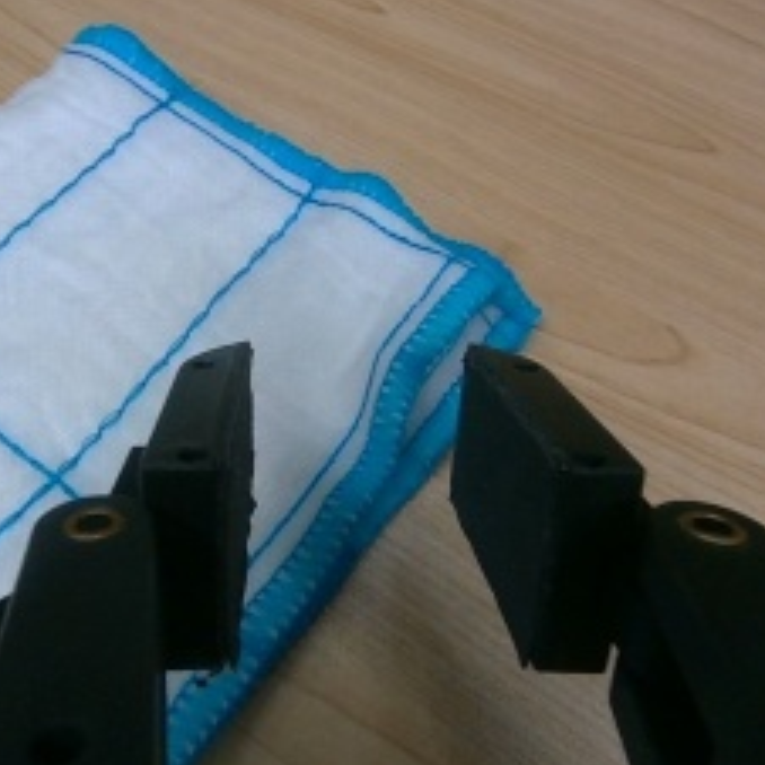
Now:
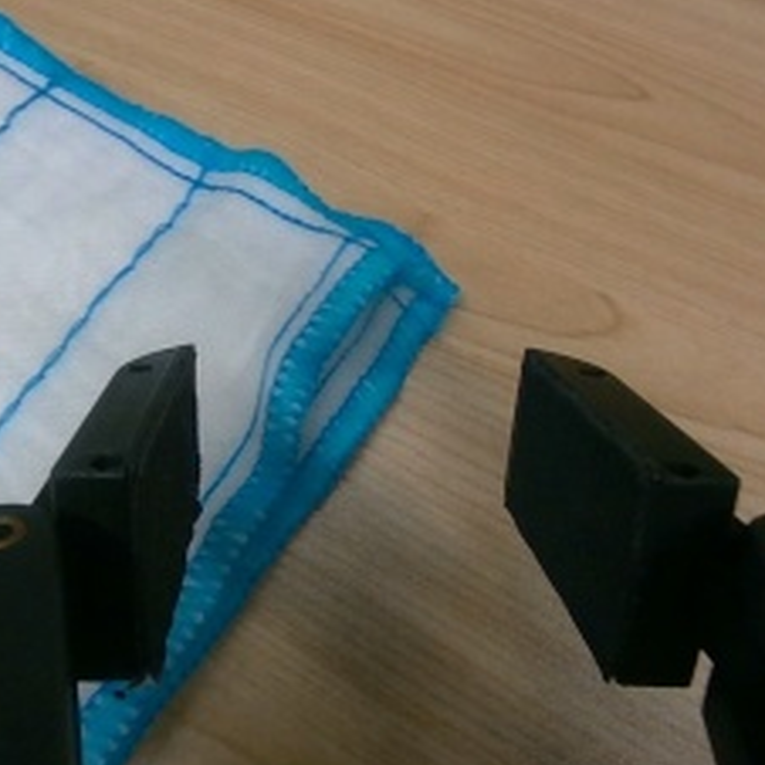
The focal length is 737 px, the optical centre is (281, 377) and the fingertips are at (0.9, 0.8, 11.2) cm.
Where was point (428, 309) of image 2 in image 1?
[513, 328]
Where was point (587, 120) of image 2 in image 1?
[658, 168]
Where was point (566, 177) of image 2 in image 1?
[638, 219]
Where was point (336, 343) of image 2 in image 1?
[439, 350]
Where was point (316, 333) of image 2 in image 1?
[422, 340]
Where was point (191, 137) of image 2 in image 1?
[301, 156]
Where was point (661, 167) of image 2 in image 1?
[726, 216]
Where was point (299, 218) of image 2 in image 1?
[405, 236]
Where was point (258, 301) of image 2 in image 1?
[365, 308]
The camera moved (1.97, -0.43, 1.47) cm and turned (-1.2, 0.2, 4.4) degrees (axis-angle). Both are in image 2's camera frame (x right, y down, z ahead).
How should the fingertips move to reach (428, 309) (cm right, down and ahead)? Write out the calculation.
Same point in image 1: (513, 328)
Lens distortion: small
With the camera's turn undone = (513, 328) rotated by (1.2, -0.2, -4.4) degrees = (506, 295)
Parallax in x = 506 - 428 = 78 px
Pixels from centre = 506 - 281 = 225 px
Depth = (focal length · move right - pixels from centre · move ahead) / parallax = (737 · 1.97 - 225 · 1.47) / 78 = (1451.89 - 330.75) / 78 = 1121.14 / 78 = 14.4 cm
Right of the camera = (x - centre x) · depth / focal length = (428 - 281) · 14.4 / 737 = 2.9 cm
Down from the camera = (y - centre y) · depth / focal length = (309 - 377) · 14.4 / 737 = -1.3 cm
Offset = (right, down, depth) - fingertips = (2.9, -1.3, 14.4) - (0.9, 0.8, 11.2) = (2.0, -2.1, 3.2) cm
Between the fingers? no
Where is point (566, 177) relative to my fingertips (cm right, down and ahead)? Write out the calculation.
Same point in image 1: (638, 219)
Lens distortion: small
With the camera's turn undone = (638, 219) rotated by (1.2, -0.2, -4.4) degrees = (623, 176)
Parallax in x = 623 - 566 = 57 px
Pixels from centre = 623 - 281 = 342 px
Depth = (focal length · move right - pixels from centre · move ahead) / parallax = (737 · 1.97 - 342 · 1.47) / 57 = (1451.89 - 502.74) / 57 = 949.15 / 57 = 16.7 cm
Right of the camera = (x - centre x) · depth / focal length = (566 - 281) · 16.7 / 737 = 6.5 cm
Down from the camera = (y - centre y) · depth / focal length = (177 - 377) · 16.7 / 737 = -4.5 cm
Offset = (right, down, depth) - fingertips = (6.5, -4.5, 16.7) - (0.9, 0.8, 11.2) = (5.6, -5.3, 5.5) cm
Between the fingers? no
